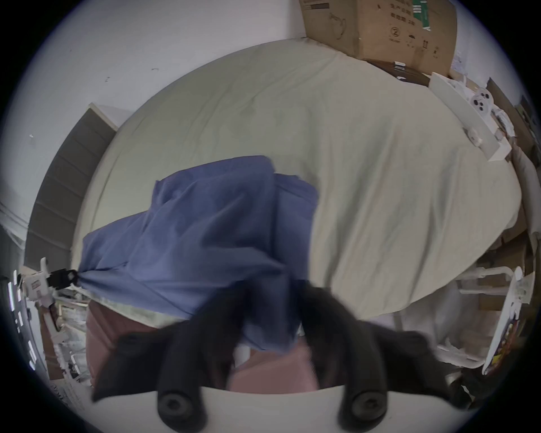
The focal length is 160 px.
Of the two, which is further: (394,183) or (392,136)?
(392,136)

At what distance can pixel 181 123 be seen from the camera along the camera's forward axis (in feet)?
1.02

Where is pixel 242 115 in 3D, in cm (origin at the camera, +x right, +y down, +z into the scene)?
(-5.0, -18.4, 25.2)

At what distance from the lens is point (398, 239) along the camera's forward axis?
13.2 centimetres

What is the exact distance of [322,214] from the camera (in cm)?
15.9

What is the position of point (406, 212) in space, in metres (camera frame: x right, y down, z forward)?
(0.152, -0.005, 0.137)

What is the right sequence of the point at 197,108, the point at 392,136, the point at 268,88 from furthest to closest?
the point at 197,108, the point at 268,88, the point at 392,136

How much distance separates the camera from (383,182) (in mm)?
154

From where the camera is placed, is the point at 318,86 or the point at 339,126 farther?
the point at 318,86

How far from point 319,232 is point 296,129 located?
155mm

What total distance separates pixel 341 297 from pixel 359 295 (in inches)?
0.76

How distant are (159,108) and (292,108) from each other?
0.60 m

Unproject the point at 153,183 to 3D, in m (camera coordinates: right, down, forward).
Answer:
(-0.226, -0.064, 0.252)

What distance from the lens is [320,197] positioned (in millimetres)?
167

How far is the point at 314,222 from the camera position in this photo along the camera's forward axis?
0.530ft

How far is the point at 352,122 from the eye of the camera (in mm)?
195

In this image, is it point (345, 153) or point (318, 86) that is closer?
point (345, 153)

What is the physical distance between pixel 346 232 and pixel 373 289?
2.56 inches

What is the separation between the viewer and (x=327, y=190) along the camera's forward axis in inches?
6.57

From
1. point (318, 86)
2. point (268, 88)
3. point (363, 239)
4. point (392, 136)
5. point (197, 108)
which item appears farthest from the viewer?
point (197, 108)

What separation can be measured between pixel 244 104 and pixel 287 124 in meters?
0.12

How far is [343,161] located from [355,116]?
4.10 inches

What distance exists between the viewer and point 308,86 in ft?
0.82
